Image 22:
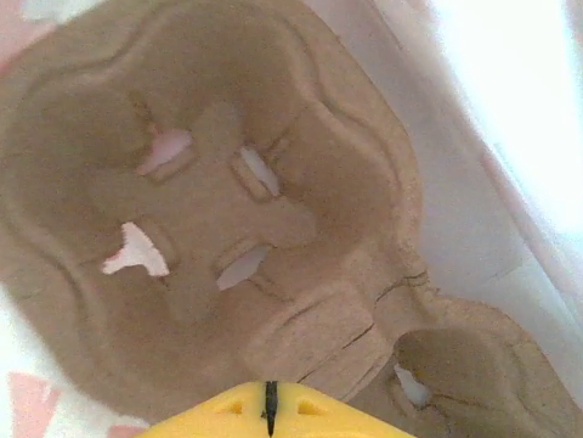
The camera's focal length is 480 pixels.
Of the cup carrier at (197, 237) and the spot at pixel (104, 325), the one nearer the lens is the spot at pixel (104, 325).
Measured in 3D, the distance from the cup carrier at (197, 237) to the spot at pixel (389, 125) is 7.4 centimeters.
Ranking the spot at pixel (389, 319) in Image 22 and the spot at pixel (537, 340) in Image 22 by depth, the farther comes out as the spot at pixel (537, 340) in Image 22.
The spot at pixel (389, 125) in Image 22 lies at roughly 13.3 centimeters from the camera.
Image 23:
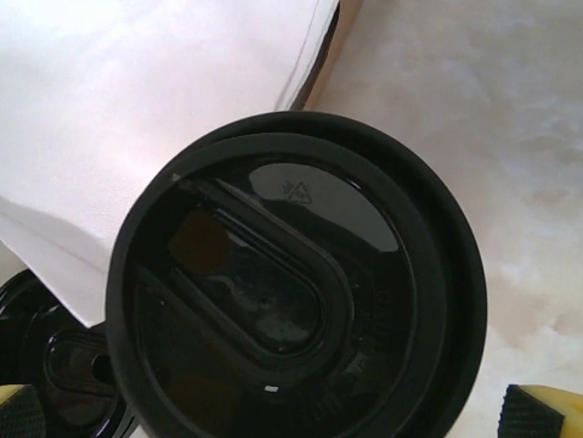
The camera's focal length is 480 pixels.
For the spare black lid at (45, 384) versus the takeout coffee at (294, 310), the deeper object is the spare black lid.
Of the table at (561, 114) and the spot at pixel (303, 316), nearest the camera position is the spot at pixel (303, 316).
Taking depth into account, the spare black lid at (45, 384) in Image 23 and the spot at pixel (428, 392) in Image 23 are 20.0 centimeters apart.
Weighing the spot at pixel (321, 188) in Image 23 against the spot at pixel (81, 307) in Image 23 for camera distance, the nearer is the spot at pixel (321, 188) in Image 23.
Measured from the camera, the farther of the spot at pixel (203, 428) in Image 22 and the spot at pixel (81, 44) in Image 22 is the spot at pixel (81, 44) in Image 22.
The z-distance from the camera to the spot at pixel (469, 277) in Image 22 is 17.8 centimeters.
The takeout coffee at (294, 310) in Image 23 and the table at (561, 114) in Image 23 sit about 17.0 centimeters from each other.
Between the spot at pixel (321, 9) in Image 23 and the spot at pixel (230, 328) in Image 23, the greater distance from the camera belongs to the spot at pixel (321, 9) in Image 23.
